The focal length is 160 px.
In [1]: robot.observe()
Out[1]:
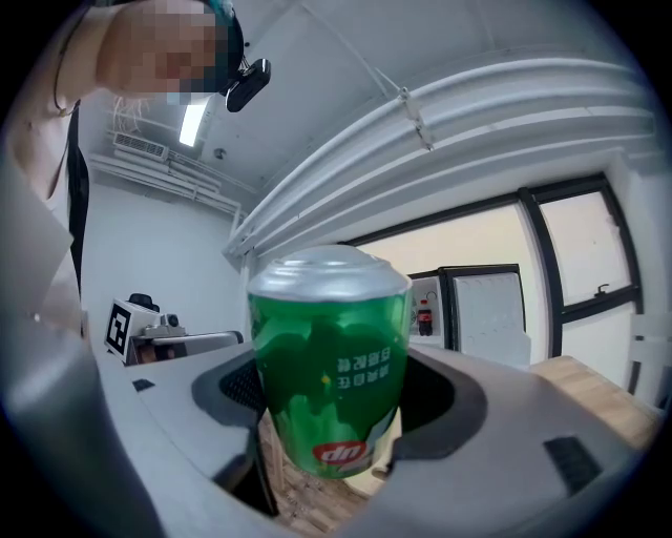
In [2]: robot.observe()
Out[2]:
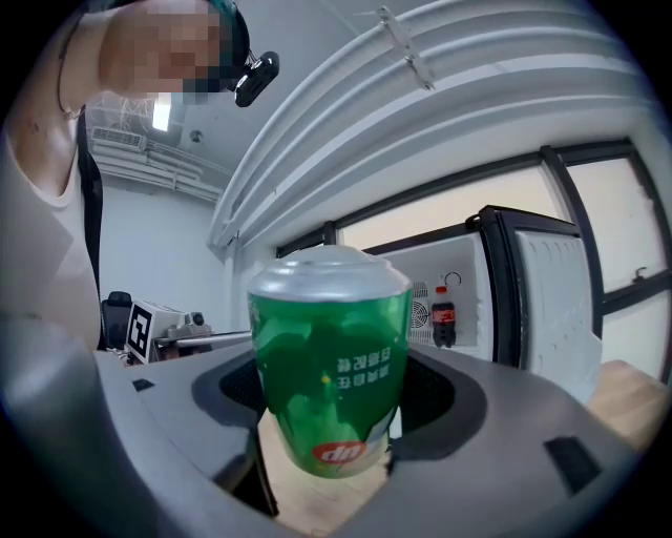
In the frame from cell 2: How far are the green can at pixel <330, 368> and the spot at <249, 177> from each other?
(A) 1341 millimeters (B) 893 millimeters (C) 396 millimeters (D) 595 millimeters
A
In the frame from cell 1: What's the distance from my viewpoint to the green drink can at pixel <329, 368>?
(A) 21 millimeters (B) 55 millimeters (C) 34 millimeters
B
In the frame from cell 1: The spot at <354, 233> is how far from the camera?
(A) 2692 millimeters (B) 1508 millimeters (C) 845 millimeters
B
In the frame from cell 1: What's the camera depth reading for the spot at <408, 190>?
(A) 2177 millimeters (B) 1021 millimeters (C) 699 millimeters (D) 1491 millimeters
B
